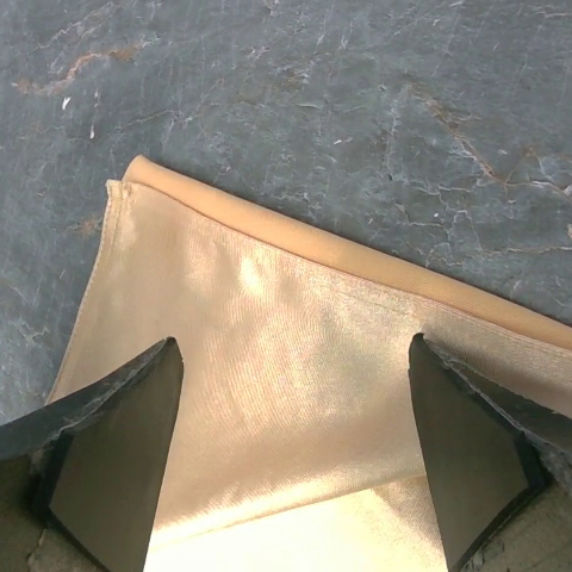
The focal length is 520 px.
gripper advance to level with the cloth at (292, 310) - 3 centimeters
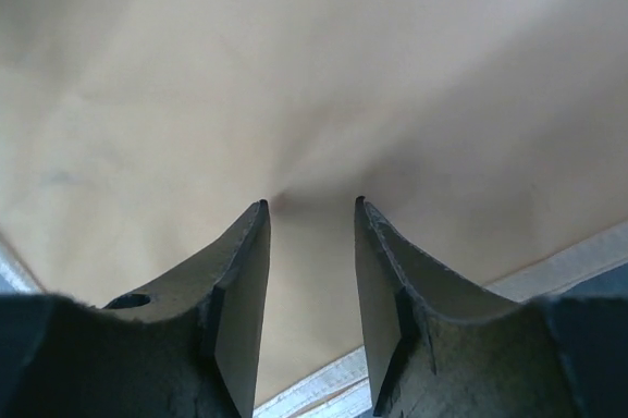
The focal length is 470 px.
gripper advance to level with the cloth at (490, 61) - 3 centimeters
